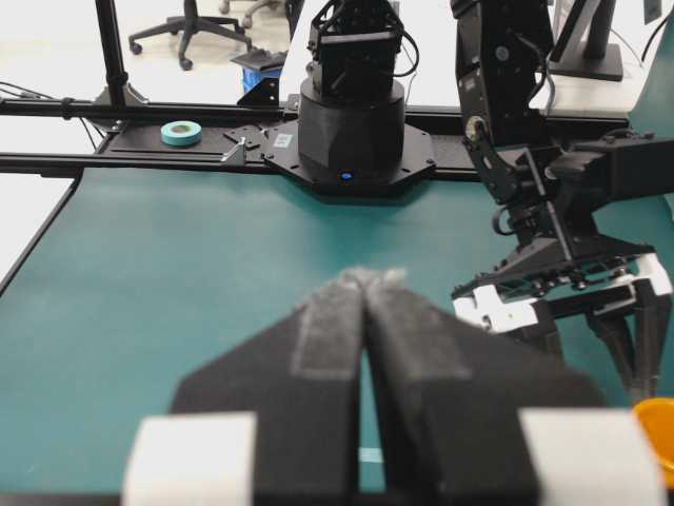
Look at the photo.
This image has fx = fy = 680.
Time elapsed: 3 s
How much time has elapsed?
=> 3 s have elapsed.
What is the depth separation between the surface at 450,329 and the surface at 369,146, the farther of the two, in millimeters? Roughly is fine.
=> 657
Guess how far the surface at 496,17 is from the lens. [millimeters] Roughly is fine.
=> 518
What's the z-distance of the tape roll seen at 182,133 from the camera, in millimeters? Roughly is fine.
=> 837
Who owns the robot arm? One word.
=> Unknown
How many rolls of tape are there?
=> Just one
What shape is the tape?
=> The tape is ring-shaped.
